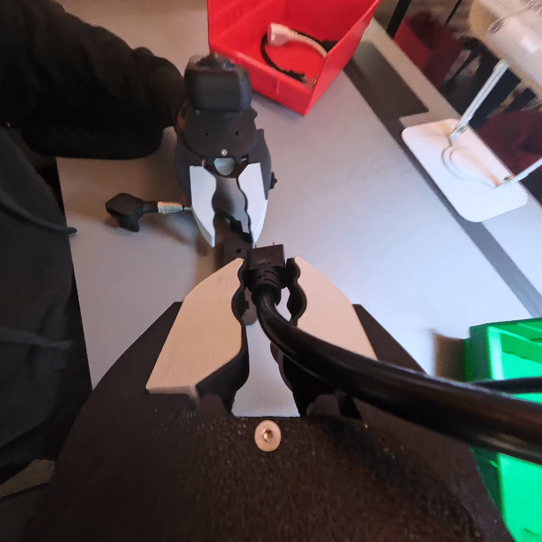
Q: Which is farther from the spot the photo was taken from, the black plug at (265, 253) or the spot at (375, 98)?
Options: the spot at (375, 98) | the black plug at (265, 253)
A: the spot at (375, 98)
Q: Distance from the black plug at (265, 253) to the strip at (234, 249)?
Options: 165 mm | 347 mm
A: 165 mm
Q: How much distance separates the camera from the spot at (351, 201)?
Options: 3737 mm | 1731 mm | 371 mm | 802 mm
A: 371 mm
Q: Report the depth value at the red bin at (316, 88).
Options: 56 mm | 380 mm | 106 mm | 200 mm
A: 380 mm
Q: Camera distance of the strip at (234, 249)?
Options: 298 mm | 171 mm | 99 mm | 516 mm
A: 298 mm
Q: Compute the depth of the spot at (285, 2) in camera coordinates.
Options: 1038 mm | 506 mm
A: 506 mm
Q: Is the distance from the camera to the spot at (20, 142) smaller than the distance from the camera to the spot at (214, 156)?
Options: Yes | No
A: No
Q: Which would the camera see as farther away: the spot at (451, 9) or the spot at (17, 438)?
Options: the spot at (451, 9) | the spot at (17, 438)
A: the spot at (451, 9)
